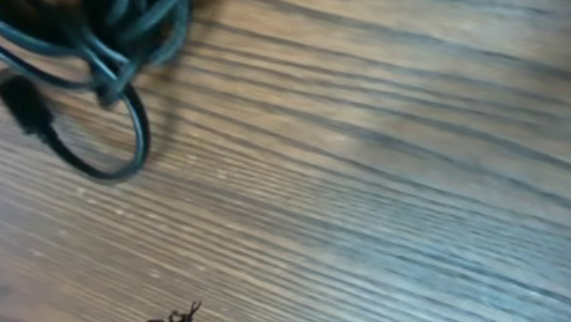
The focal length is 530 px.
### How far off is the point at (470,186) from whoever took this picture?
14.4 centimetres

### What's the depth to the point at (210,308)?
21.1 centimetres

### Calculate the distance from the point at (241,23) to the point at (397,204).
7.2 centimetres

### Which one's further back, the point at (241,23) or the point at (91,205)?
the point at (91,205)

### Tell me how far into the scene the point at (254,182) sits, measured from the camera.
18.0 centimetres

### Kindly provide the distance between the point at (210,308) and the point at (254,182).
6.2 centimetres

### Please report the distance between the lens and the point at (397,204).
15.7 centimetres

